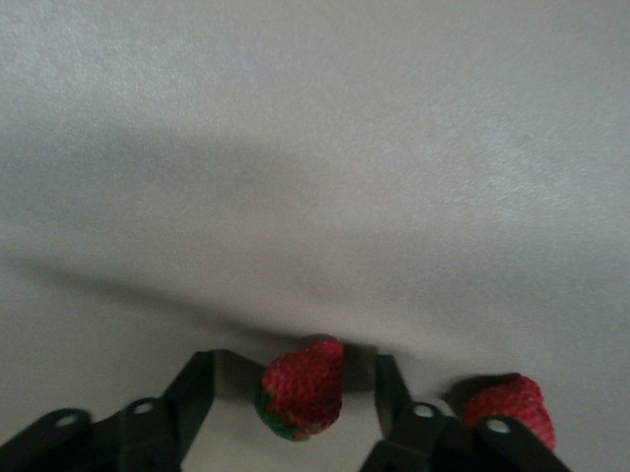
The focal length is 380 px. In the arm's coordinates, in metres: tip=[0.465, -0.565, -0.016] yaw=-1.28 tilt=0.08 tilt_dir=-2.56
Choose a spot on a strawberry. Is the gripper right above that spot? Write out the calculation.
Strawberry: pixel (298, 402)
Spot straight below the gripper: (294, 384)
Error right in the picture ≈ 0.003 m
Error up in the picture ≈ 0.013 m, ignoring height (the point only appears below the landing spot because of the viewpoint)
Picture right, in the arm's axes = (cos(yaw), sin(yaw)) = (cos(-1.28), sin(-1.28)) = (0.287, -0.958)
Picture up, in the arm's axes = (-sin(yaw), cos(yaw)) = (0.958, 0.287)
Move = error right * picture right + error up * picture up = 0.003 * (0.287, -0.958) + 0.013 * (0.958, 0.287) = (0.013, 0.001) m
Goal = tip + move = (0.465, -0.565) + (0.013, 0.001) = (0.478, -0.564) m
Distance to move = sqrt(0.013^2 + 0.001^2) = 0.013 m
Lined up (within 0.02 m)? 0.013 < 0.02, so yes
